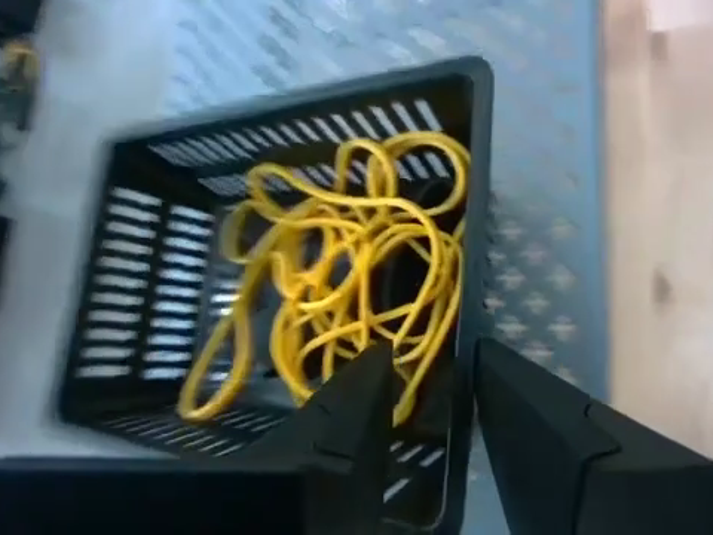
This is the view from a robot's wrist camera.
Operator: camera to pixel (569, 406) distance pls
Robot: 7 centimetres
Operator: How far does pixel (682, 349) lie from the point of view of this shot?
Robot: 24 centimetres
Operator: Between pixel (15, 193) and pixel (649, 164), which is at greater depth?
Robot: pixel (15, 193)
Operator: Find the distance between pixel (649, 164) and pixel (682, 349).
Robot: 10 centimetres
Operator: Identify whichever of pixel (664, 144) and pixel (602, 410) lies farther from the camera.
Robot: pixel (664, 144)
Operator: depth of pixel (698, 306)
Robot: 24 centimetres
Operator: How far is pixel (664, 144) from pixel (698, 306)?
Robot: 9 centimetres
